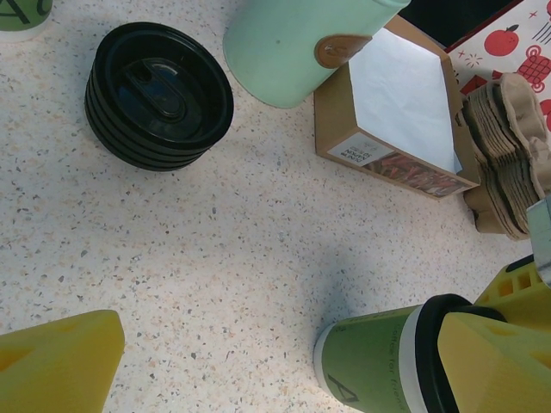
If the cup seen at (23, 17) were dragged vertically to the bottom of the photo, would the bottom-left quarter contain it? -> yes
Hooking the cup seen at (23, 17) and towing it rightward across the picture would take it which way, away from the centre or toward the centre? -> toward the centre
